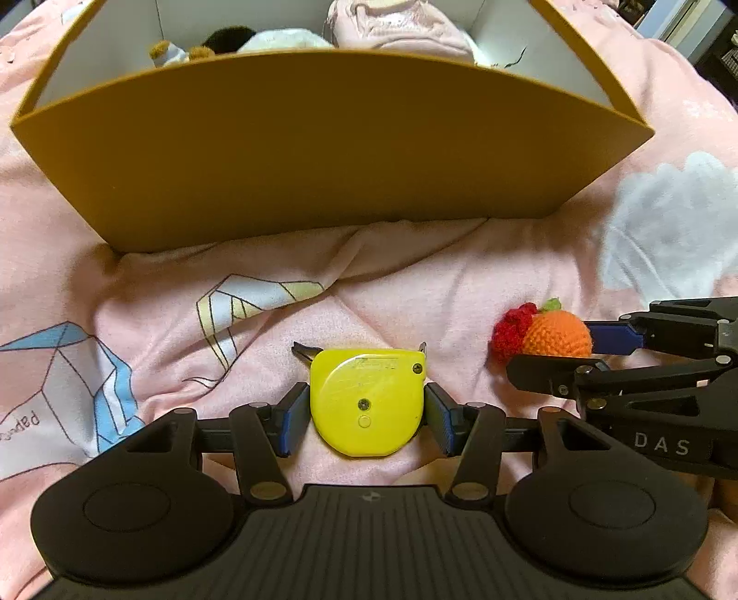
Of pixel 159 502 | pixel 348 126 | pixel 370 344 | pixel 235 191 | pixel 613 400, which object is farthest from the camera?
pixel 370 344

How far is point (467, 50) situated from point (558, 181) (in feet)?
0.34

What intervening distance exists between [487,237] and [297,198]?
0.12m

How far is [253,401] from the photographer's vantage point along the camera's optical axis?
147 mm

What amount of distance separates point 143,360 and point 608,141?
25.5 centimetres

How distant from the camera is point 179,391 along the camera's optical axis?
14.0cm

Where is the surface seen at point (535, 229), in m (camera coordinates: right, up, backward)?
(0.112, 0.055, -0.213)

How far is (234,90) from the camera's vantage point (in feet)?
0.27

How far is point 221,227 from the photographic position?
155mm

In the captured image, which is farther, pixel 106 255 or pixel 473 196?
pixel 473 196

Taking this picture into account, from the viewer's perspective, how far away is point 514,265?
7.69 inches

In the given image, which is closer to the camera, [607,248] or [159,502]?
[159,502]

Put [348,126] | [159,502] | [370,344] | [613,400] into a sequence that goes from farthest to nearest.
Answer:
[370,344] → [348,126] → [613,400] → [159,502]

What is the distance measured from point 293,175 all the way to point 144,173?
0.06 metres

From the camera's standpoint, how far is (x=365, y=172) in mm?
142

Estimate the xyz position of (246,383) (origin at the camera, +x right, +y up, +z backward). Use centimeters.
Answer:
(-5.8, -3.4, -15.0)

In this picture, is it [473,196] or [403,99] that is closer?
[403,99]

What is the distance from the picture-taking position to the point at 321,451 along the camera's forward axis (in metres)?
0.14

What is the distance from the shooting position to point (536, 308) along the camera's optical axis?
17.3cm

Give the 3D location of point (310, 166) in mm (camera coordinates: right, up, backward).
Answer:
(-25, 58, -130)

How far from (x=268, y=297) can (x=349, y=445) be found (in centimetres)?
7.4

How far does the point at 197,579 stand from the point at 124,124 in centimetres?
12.2

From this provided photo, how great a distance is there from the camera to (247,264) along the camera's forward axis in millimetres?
159
